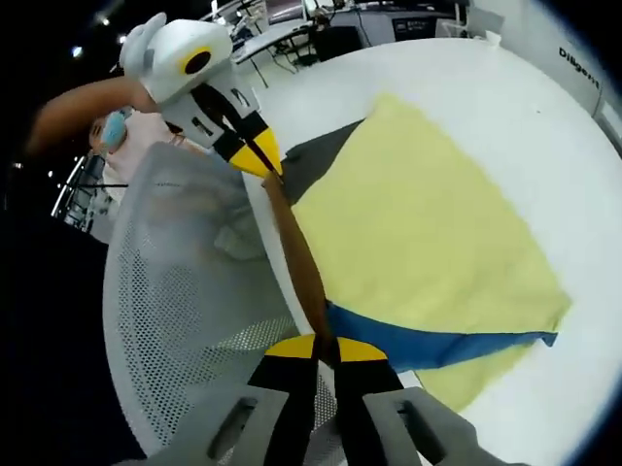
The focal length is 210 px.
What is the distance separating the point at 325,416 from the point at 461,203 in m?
0.264

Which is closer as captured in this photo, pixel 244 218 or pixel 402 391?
pixel 402 391

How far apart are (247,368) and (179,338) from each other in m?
0.069

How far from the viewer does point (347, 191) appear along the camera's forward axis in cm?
22.9

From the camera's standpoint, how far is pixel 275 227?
244 mm

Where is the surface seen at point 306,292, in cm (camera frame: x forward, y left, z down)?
(14.3, 1.2, 3.6)

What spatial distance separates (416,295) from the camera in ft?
0.553

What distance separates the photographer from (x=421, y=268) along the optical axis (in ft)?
0.576

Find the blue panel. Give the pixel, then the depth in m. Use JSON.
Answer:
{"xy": [428, 345], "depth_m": 0.141}

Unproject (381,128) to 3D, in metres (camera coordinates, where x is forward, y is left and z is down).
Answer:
(0.249, -0.082, -0.160)

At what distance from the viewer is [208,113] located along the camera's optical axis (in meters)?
0.139

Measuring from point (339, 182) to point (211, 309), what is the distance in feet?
0.648

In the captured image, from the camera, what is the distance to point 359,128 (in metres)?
0.261

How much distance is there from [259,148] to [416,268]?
184mm

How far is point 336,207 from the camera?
22.6 cm

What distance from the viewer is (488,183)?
177mm

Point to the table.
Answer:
[544, 126]

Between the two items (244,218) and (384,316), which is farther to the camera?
(244,218)

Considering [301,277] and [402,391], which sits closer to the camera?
[402,391]
